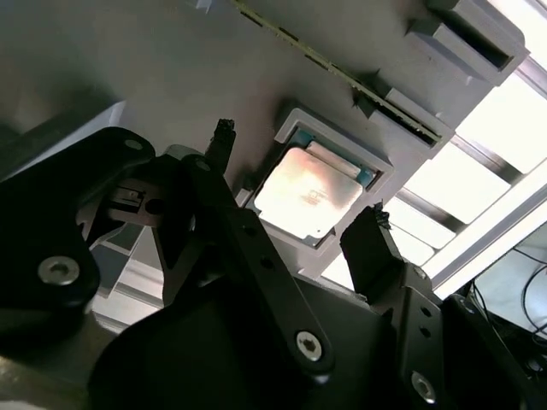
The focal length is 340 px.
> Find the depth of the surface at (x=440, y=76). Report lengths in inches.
Approximately 5.9 in.
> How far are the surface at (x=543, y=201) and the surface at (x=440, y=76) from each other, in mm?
Approximately 106 mm.
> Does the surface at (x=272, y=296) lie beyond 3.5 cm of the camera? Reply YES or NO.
YES.
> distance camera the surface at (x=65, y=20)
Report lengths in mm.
Approximately 142 mm.
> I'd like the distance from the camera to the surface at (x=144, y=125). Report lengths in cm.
Approximately 16.6 cm.
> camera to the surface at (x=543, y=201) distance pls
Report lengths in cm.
Approximately 19.2 cm.
